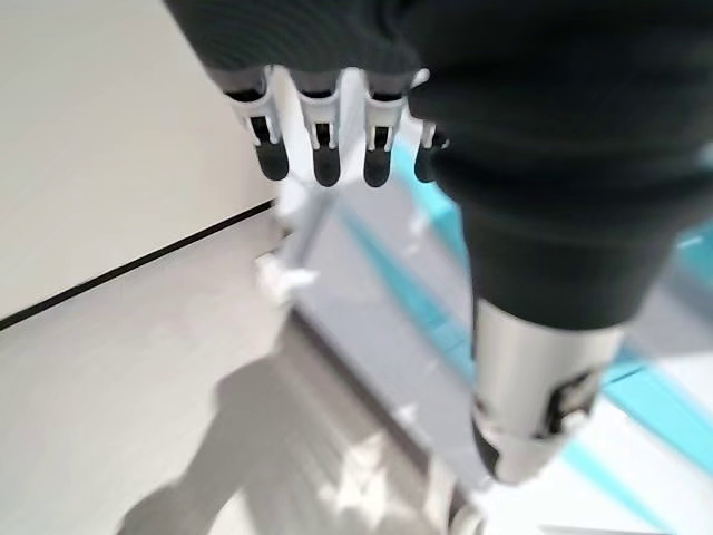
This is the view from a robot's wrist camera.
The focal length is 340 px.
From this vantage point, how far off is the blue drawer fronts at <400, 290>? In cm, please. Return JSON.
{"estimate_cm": 43.5}
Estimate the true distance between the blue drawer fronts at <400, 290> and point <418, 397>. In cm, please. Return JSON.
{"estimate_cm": 18.3}
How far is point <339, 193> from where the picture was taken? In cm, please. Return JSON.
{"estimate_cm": 43.2}
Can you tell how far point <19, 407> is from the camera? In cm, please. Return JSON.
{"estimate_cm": 50.0}
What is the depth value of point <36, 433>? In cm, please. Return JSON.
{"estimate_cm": 49.3}
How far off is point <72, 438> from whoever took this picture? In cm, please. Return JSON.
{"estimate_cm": 50.4}
